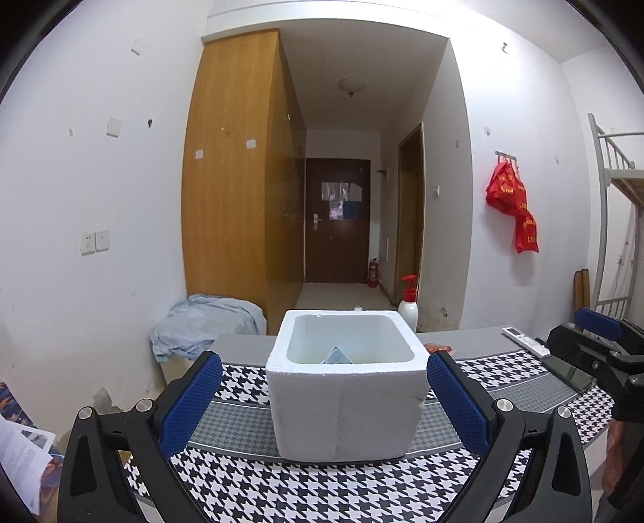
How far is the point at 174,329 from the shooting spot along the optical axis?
1.127 m

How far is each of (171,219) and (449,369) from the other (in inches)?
62.82

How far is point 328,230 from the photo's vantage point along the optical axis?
388.0cm

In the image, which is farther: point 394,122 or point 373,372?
point 394,122

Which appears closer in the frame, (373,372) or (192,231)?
(373,372)

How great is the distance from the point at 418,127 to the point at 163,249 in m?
2.328

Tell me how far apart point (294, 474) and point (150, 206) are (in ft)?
4.497

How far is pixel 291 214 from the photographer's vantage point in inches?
97.63

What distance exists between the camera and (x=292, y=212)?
100.50 inches

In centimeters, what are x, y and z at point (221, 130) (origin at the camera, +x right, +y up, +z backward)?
(-64.7, 94.4, -126.1)

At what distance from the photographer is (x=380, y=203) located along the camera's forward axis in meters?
3.741

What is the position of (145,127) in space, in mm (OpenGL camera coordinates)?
(-933, 796, -855)

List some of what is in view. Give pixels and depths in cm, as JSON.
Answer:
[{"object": "white foam box", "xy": [345, 381], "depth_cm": 22.7}, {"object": "houndstooth cloth", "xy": [322, 491], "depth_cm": 22.0}]

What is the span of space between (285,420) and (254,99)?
5.456ft

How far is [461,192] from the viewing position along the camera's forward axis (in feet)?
4.535

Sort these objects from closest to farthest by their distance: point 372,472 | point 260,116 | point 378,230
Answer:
point 372,472 → point 260,116 → point 378,230

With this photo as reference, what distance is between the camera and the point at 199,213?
1.391 meters

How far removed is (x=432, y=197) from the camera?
185.0 centimetres
